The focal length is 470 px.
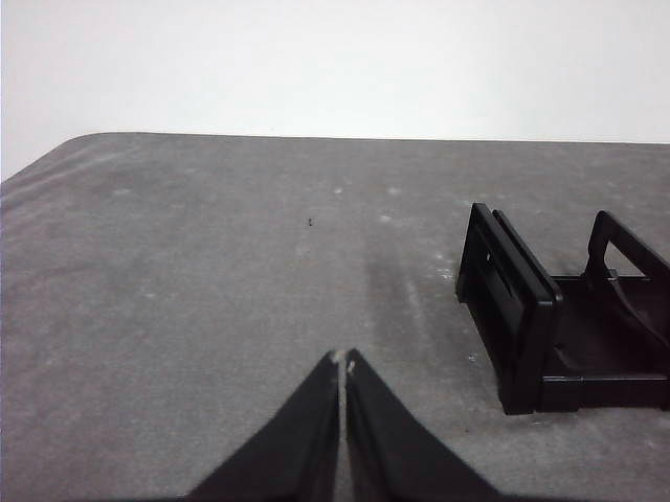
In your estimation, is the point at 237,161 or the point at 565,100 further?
the point at 565,100

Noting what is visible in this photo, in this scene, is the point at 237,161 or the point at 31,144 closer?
the point at 237,161

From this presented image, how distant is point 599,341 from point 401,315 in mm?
133

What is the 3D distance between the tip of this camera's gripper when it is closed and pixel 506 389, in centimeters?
18.2

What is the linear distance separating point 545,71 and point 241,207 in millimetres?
479

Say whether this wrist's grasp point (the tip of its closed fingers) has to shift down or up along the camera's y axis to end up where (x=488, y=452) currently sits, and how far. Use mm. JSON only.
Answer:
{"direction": "down", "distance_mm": 76}

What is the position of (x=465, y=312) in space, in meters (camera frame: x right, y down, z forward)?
(0.091, 0.045, 0.354)

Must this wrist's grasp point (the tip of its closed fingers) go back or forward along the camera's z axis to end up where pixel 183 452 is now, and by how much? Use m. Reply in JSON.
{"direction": "forward", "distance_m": 0.122}

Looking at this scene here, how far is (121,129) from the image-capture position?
0.705m

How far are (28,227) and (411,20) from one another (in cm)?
52.0

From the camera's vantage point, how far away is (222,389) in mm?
283

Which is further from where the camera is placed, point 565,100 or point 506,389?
point 565,100

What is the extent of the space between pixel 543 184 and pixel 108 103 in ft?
1.984

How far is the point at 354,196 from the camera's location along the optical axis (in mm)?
534

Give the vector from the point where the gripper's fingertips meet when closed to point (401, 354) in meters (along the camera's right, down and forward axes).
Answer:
(0.037, 0.038, 0.189)

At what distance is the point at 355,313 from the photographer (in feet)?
1.147

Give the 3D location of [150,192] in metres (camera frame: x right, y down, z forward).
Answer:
(-0.212, -0.065, 0.526)

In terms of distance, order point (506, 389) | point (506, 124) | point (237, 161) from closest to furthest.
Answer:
point (506, 389) < point (237, 161) < point (506, 124)

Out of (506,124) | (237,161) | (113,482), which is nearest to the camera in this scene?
(113,482)

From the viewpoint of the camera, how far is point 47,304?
0.350 metres

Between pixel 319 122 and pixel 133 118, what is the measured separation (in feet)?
0.892

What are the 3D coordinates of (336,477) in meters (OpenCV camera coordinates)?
(-0.003, 0.111, 0.235)

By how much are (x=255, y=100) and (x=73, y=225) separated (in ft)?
1.079

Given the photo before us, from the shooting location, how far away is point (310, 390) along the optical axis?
9.8cm

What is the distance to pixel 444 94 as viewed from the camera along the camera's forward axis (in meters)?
0.689

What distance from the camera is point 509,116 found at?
27.83 inches

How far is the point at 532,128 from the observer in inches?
28.17
